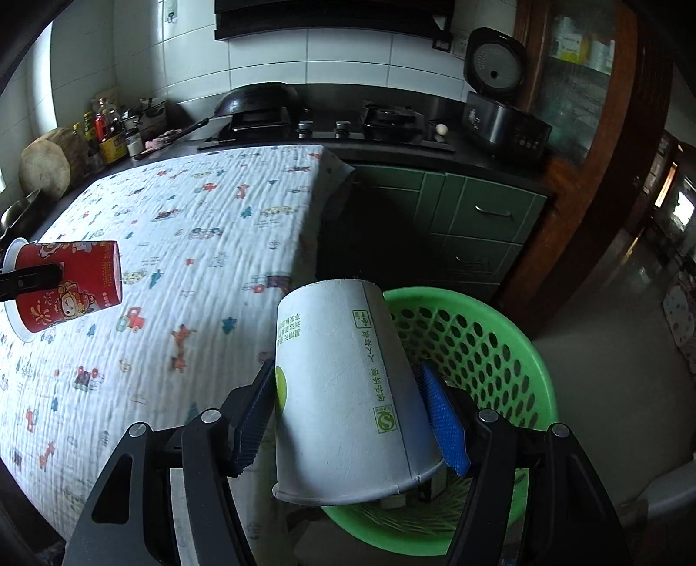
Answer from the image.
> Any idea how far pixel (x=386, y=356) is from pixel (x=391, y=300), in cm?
19.1cm
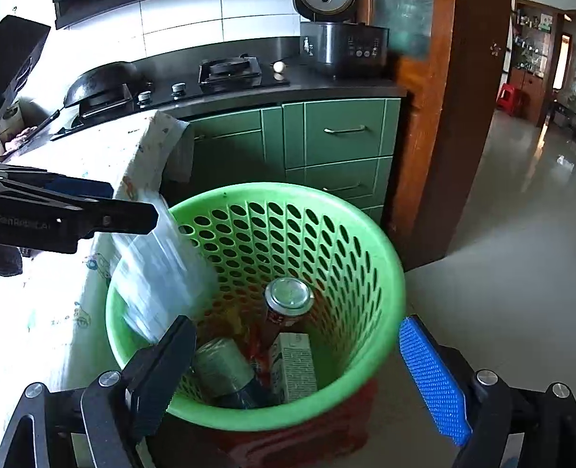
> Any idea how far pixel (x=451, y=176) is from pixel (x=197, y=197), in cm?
90.6cm
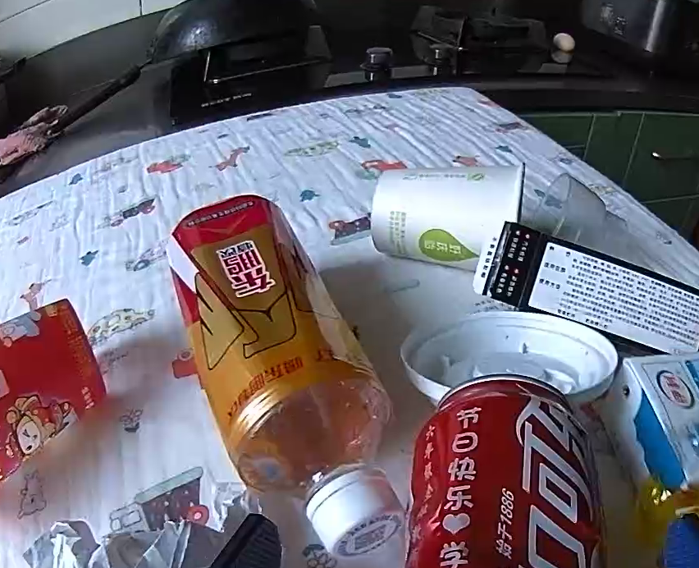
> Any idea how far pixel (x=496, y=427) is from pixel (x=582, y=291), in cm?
13.4cm
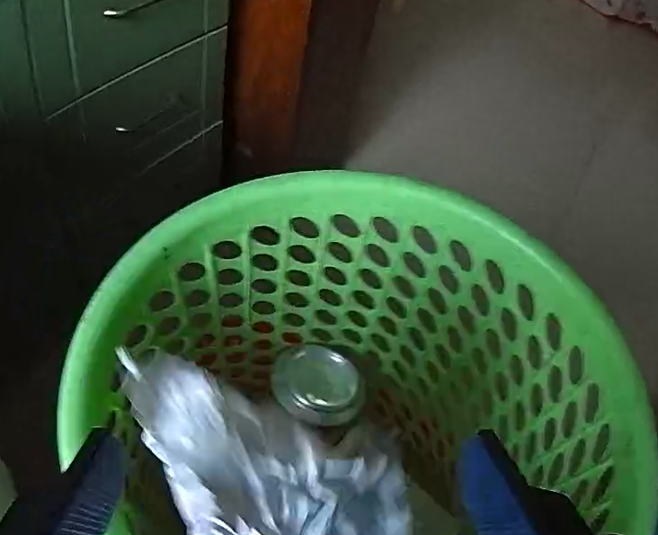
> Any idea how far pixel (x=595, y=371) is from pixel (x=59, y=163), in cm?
74.9cm
